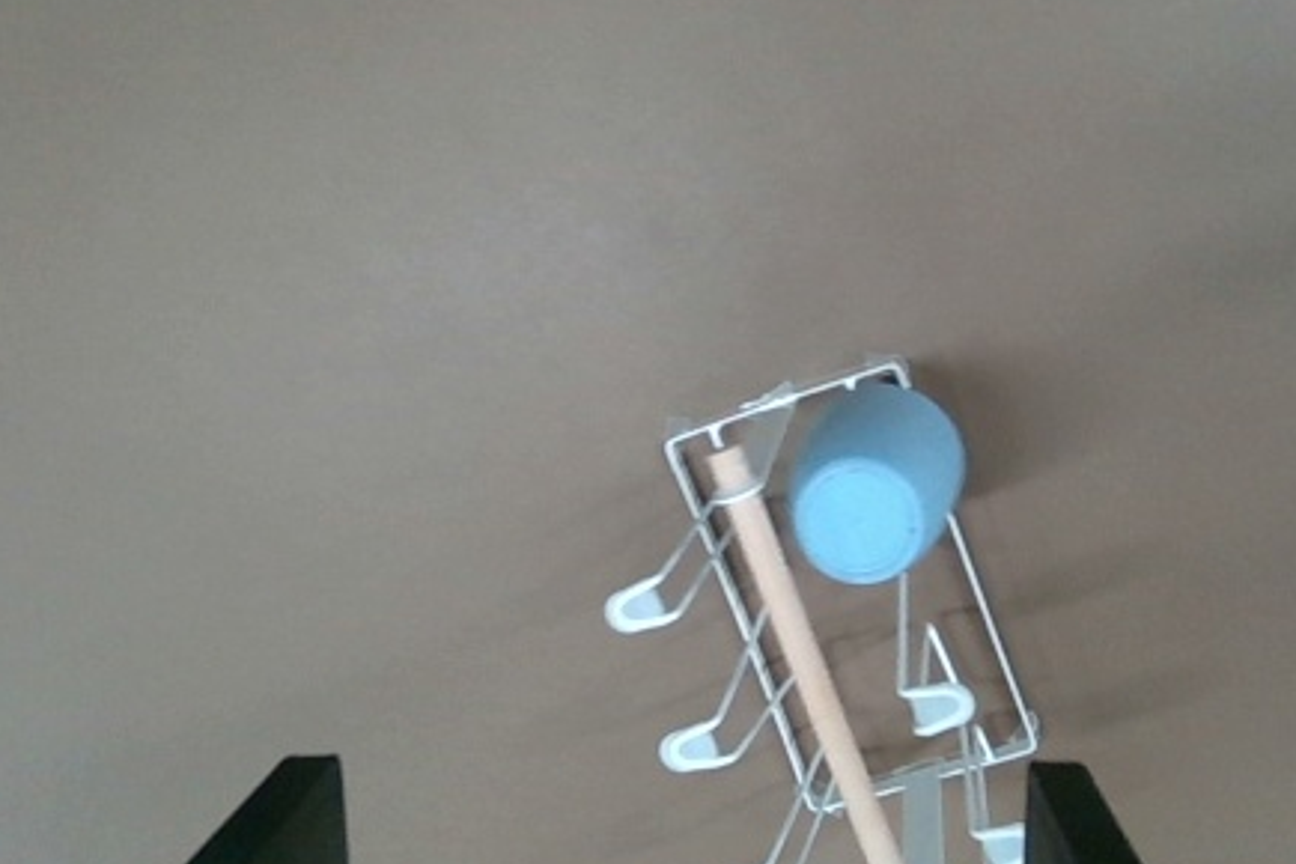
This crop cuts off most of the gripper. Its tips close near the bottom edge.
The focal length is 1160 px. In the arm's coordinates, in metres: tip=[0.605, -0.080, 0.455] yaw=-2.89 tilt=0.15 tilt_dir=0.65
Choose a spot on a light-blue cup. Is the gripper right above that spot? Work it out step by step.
Light-blue cup: at (883, 457)
Going straight down, the gripper lands at: (843, 424)
Gap right in the image ≈ 0.018 m
Gap up in the image ≈ -0.008 m
Image right, in the arm's axes = (cos(yaw), sin(yaw)) = (cos(-2.89), sin(-2.89)) = (-0.969, -0.249)
Image up, in the arm's axes = (-sin(yaw), cos(yaw)) = (0.249, -0.969)
Move = gap right × image right + gap up × image up = 0.018 × (-0.969, -0.249) + (-0.008) × (0.249, -0.969) = (-0.019, 0.003) m
Goal = tip + move = (0.605, -0.080) + (-0.019, 0.003) = (0.586, -0.077) m
Distance to move = √((-0.019)² + 0.003²) = 0.019 m
Lined up (within 0.02 m)? 0.019 < 0.02, so yes
